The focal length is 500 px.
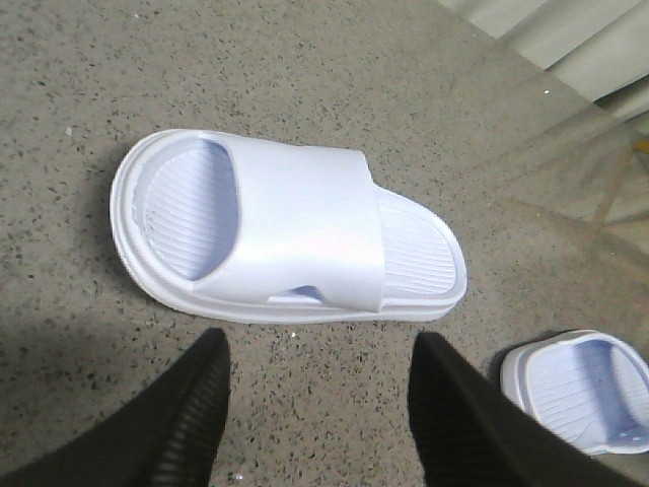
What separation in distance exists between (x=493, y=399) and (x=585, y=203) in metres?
0.629

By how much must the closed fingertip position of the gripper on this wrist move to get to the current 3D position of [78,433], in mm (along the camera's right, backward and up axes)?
(-91, -72, -45)

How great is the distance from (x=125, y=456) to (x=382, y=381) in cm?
24.9

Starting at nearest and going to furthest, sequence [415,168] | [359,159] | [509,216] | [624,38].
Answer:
[359,159] → [415,168] → [509,216] → [624,38]

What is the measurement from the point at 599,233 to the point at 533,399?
0.343m

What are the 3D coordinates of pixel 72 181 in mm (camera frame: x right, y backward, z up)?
(-111, -222, 19)

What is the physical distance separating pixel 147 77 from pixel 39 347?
148 millimetres

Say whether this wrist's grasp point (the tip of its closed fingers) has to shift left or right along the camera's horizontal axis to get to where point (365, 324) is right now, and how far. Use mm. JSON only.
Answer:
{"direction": "right", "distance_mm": 25}

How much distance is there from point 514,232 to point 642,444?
0.205m

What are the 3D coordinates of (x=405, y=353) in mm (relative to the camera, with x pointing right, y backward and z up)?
(51, -319, -83)

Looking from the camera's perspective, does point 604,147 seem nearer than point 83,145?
No

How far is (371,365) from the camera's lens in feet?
0.974

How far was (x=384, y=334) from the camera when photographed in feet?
1.027

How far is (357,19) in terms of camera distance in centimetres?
43.7

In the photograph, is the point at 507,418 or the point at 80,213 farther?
the point at 80,213

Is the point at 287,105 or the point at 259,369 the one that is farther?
the point at 287,105

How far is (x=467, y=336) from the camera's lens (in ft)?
1.218

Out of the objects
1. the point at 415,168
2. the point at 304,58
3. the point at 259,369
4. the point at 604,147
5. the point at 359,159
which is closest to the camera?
the point at 259,369

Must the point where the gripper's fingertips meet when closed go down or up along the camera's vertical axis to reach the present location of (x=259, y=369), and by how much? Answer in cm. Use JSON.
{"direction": "down", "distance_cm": 3.9}

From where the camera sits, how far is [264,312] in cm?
24.2

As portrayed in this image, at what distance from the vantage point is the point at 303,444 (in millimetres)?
248

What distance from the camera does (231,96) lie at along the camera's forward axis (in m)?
0.304

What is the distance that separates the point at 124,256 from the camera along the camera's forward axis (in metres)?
0.197

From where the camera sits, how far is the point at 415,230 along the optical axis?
330 millimetres

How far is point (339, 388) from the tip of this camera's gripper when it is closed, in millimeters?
169

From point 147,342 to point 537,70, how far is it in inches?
26.50

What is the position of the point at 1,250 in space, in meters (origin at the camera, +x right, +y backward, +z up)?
(-0.125, -0.194, -0.010)
